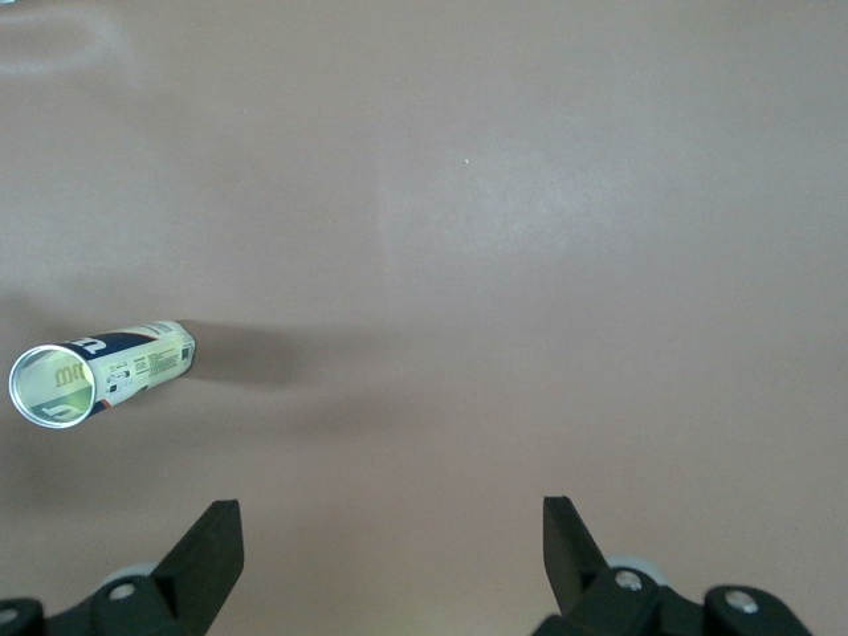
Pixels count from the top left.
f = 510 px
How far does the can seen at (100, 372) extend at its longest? 204 mm
